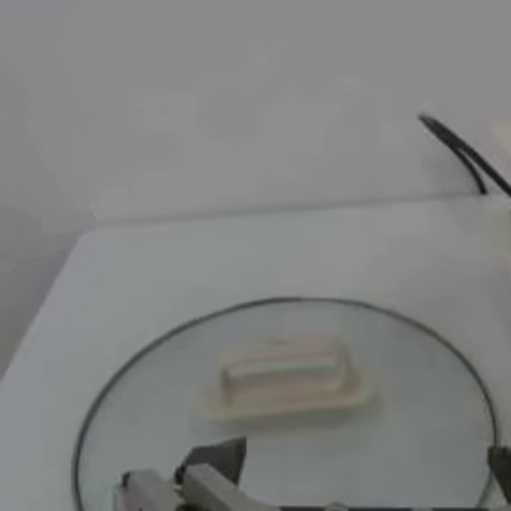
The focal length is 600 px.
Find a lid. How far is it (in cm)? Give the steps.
Position in the image: (327, 380)
Endpoints: (79, 442), (484, 387)
Apparent size = √((484 - 79)² + (442 - 387)²) = 409 px
Physical size ≈ 27.7 cm
Distance = focal length × physical size / apparent size = 600 × 27.7 / 409 = 40.6 cm
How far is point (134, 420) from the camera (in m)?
0.41
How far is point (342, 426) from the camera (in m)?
0.40
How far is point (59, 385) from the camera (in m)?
0.44
